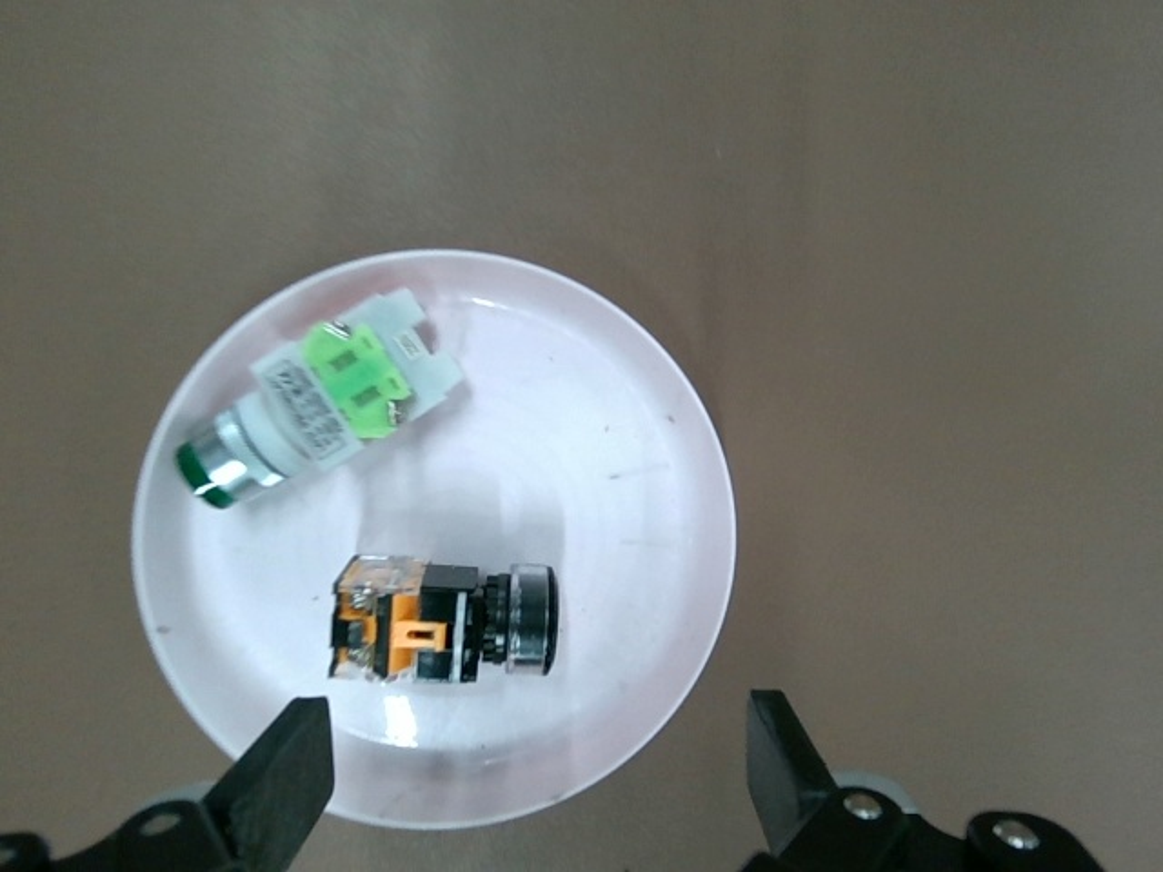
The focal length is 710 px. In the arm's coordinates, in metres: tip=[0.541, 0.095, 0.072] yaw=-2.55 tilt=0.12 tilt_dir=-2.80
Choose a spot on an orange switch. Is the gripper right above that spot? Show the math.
Orange switch: pixel (437, 631)
Going straight down, the gripper lands at: (534, 630)
Gap right in the image ~ -0.029 m
Gap up in the image ~ 0.004 m
Image right, in the arm's axes = (cos(yaw), sin(yaw)) = (cos(-2.55), sin(-2.55)) = (-0.830, -0.558)
Image up, in the arm's axes = (-sin(yaw), cos(yaw)) = (0.558, -0.830)
Move = gap right * image right + gap up * image up = -0.029 * (-0.830, -0.558) + 0.004 * (0.558, -0.830) = (0.026, 0.013) m
Goal = tip + move = (0.541, 0.095) + (0.026, 0.013) = (0.567, 0.108) m
Length of the move = sqrt(0.026**2 + 0.013**2) = 0.029 m
Lined up (within 0.02 m)? 0.029 >= 0.02, so no
